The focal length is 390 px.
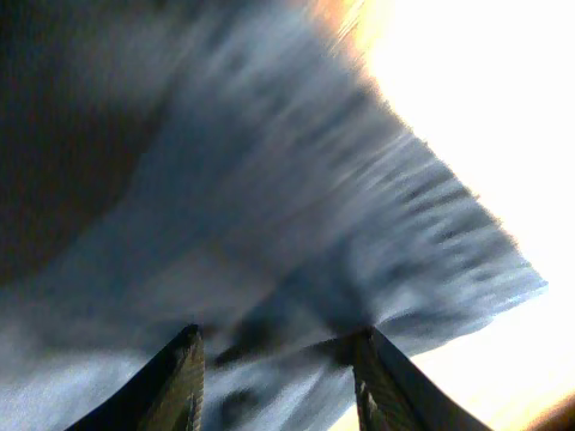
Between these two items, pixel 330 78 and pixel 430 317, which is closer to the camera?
pixel 330 78

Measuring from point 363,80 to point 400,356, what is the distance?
0.05m

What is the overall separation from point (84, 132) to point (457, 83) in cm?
6.0

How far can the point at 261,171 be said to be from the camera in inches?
2.72

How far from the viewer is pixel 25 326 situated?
8.0 cm

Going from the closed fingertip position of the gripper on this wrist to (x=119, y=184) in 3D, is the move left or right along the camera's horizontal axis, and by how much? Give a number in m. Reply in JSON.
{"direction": "left", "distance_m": 0.027}

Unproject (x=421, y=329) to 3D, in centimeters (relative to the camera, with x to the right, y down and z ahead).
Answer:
(3.1, 2.6, 9.0)

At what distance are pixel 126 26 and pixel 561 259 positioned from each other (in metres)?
0.09

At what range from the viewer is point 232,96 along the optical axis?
61mm

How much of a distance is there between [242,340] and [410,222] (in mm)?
47

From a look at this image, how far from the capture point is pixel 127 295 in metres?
0.08

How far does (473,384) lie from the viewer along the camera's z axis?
10.1cm

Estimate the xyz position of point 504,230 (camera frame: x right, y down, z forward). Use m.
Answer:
(0.042, 0.003, 0.077)

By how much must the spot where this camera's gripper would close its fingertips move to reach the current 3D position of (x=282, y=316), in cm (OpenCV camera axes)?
(0.2, -1.2, -0.8)

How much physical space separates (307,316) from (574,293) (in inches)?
2.29

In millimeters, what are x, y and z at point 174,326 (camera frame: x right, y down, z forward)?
(-26, 25, 87)

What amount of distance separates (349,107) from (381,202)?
2.0cm

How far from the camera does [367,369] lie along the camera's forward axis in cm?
7.9

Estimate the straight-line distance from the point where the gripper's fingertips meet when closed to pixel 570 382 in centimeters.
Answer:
7.5

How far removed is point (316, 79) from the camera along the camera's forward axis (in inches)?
2.43

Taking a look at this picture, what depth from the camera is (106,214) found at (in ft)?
0.23

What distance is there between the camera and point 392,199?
7.3cm

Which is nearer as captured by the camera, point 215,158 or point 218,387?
point 215,158

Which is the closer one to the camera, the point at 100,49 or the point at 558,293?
the point at 100,49
